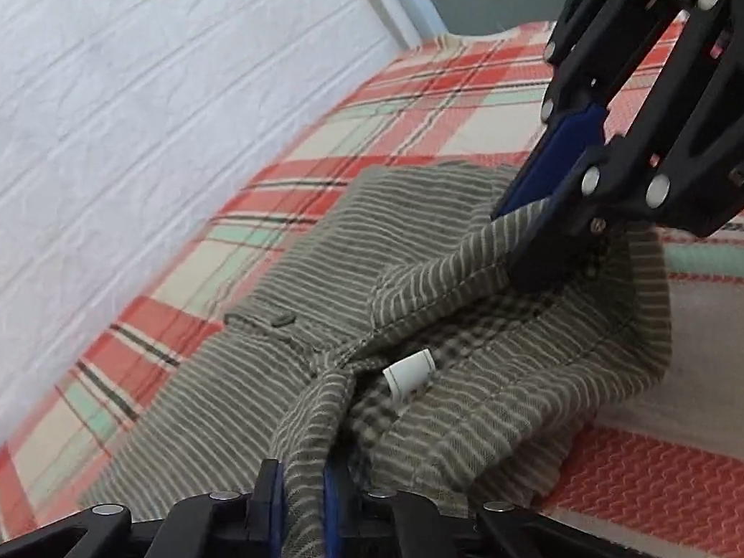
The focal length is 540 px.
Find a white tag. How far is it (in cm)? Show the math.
Position in the image: (406, 376)
Edge pixels: (389, 391), (436, 368)
Size in pixels = √((436 - 389)² + (391 - 368)²) = 52 px
Physical size ≈ 1.6 cm
Depth = focal length × physical size / size in pixels = 540 × 1.6 / 52 = 16.6 cm
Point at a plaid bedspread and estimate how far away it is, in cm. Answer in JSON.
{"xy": [707, 490], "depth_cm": 12.4}
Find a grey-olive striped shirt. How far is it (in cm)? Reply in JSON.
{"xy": [270, 281], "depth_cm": 26.1}
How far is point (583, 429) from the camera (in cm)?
17.0
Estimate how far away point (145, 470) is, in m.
0.22
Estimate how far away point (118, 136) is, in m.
0.54
